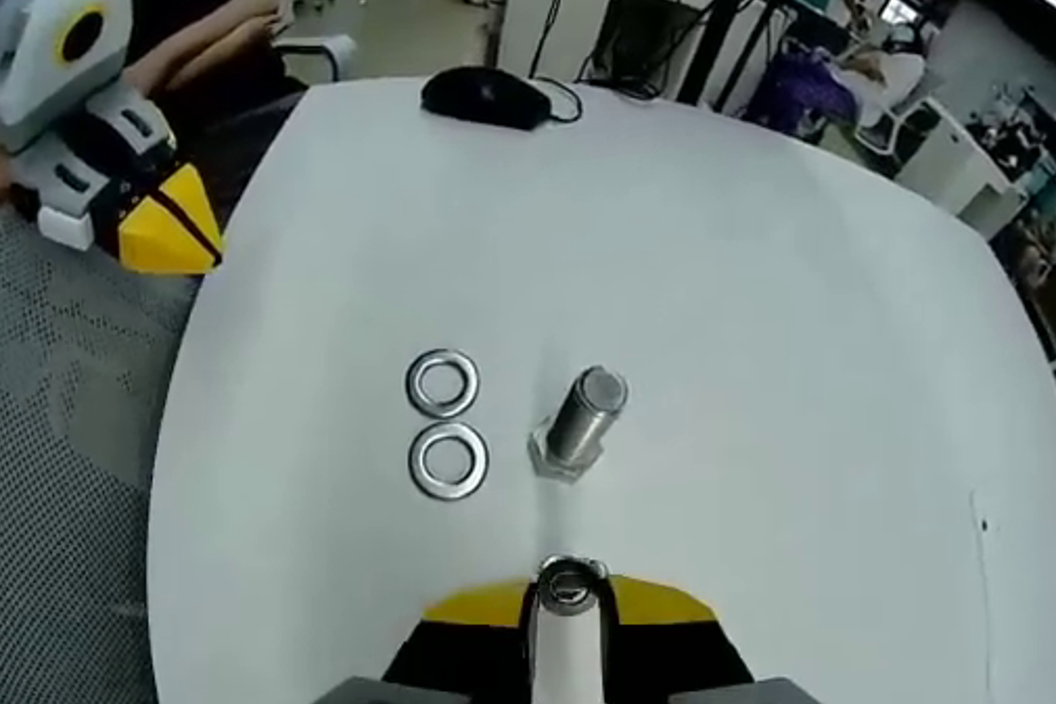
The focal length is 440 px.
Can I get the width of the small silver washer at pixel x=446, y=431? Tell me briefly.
Somewhere near 3.4 cm.
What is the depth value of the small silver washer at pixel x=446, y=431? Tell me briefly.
I'd say 19.8 cm.
